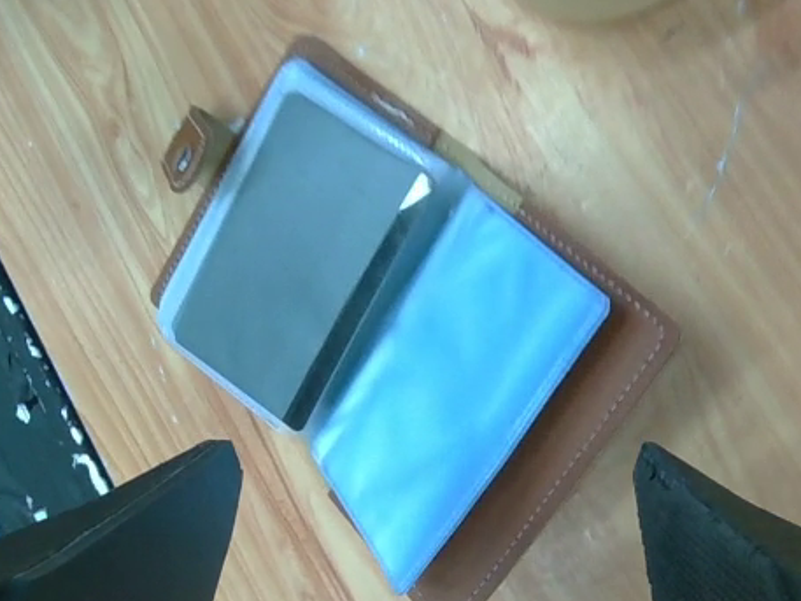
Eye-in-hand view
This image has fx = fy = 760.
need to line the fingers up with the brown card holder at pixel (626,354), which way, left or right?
Right, as far as I can tell.
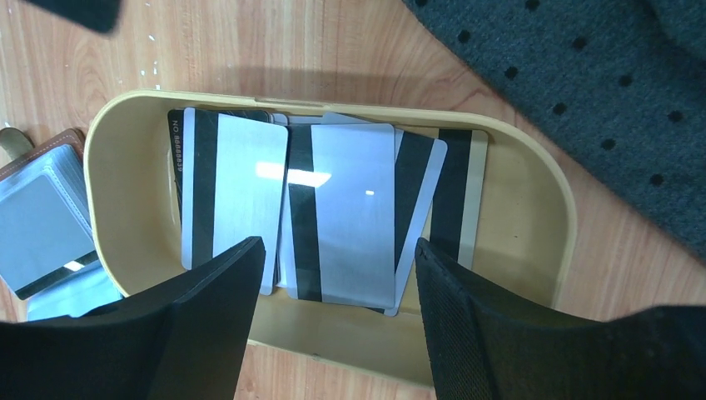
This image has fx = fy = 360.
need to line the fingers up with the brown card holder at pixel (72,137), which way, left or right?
Left, as far as I can tell.
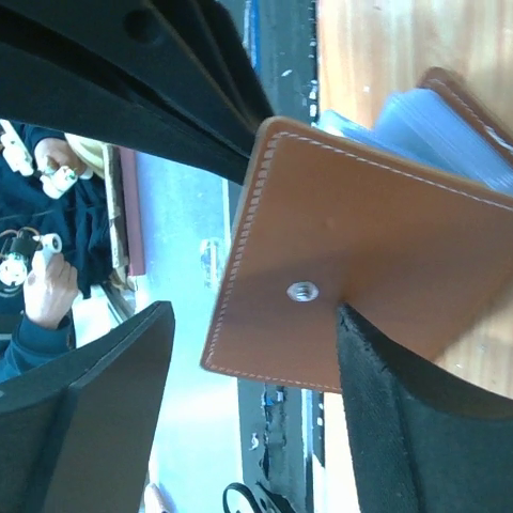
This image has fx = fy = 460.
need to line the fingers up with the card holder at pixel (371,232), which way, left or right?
Right, as far as I can tell.
